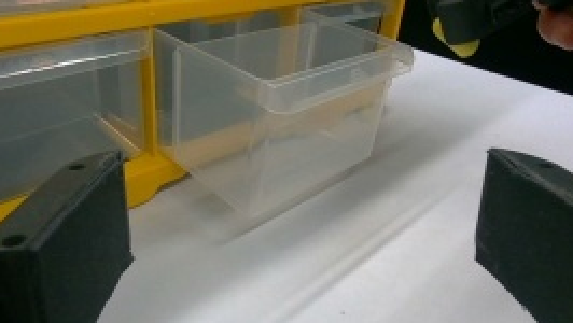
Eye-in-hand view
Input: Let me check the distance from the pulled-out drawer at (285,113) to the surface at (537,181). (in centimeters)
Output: 13.6
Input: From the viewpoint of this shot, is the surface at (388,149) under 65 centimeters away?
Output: Yes.
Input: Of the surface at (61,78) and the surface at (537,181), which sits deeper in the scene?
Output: surface at (61,78)
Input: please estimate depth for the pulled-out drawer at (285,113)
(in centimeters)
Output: 21.1
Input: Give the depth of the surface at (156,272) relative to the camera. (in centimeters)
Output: 24.2
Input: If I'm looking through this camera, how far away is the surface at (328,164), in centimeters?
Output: 29.2
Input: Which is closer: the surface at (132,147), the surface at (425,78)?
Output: surface at (132,147)
